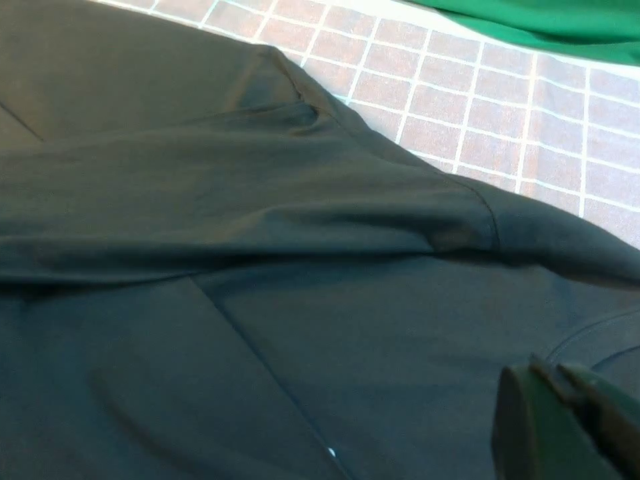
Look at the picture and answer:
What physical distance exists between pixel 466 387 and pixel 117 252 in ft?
0.78

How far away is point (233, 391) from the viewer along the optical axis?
0.35m

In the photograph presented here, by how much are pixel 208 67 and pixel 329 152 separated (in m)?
0.14

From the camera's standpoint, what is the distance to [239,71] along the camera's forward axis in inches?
20.39

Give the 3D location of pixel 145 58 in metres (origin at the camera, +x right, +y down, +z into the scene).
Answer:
(-0.149, -0.155, 0.521)

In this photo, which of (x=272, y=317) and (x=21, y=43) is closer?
(x=272, y=317)

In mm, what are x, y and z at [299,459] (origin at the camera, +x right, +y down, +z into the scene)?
(-11, 119, 328)

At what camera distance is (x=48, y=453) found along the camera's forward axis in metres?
0.32

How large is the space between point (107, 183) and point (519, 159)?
31.7cm

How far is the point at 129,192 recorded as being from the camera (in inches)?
17.01

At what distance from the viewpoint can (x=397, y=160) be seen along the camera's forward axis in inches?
18.37

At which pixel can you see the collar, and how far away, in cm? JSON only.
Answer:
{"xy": [630, 321], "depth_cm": 38.9}

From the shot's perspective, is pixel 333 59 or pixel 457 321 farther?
pixel 333 59

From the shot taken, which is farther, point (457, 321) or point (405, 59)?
point (405, 59)

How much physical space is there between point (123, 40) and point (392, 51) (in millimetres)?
240

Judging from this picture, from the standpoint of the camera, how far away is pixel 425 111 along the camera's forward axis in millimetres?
515

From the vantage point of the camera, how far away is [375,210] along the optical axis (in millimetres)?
423

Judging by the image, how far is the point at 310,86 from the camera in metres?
0.51
